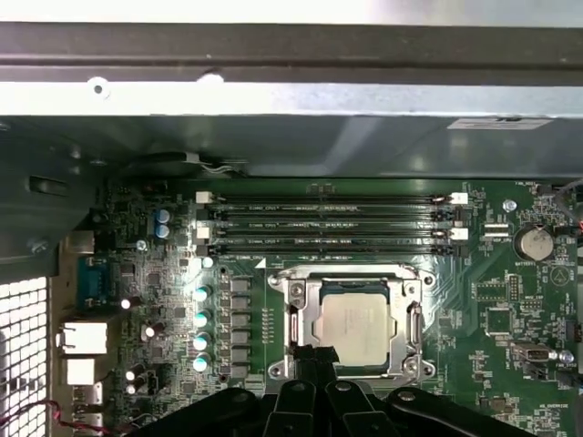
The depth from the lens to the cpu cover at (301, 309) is 21.6 cm.
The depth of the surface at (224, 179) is 22.0 cm.
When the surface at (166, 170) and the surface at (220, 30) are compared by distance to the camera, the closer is the surface at (220, 30).
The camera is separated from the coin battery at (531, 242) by 21.8 cm.
